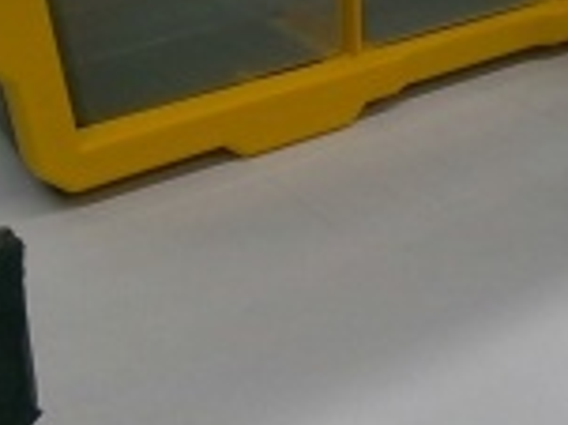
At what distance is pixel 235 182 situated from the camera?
310 millimetres

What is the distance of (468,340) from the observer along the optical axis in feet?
0.726

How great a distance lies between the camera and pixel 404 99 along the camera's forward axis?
0.362 metres

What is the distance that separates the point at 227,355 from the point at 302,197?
0.283 ft

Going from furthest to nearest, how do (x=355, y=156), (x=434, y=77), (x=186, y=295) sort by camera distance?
(x=434, y=77)
(x=355, y=156)
(x=186, y=295)

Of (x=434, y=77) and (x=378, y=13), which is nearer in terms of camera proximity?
(x=378, y=13)

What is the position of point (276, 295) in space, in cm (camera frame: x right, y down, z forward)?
(-0.2, 2.5, 24.6)

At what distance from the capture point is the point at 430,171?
30.6 centimetres

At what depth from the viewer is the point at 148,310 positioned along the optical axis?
245mm

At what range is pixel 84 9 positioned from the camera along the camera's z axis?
0.277 metres

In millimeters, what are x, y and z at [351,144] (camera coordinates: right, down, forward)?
(28, -27, 329)

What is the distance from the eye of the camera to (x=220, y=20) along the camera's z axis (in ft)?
0.998

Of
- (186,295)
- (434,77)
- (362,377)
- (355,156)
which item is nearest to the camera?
(362,377)

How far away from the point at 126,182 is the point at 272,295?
9.7 centimetres

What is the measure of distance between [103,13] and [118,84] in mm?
26

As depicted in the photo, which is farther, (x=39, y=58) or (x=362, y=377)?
(x=39, y=58)

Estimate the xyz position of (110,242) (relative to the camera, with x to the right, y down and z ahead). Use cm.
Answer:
(-5.7, 1.0, 27.9)

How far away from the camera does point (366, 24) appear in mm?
338

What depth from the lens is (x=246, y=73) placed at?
0.319 metres

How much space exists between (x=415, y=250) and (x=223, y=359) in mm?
75

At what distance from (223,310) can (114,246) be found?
0.178 feet

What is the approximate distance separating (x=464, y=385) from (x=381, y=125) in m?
0.157
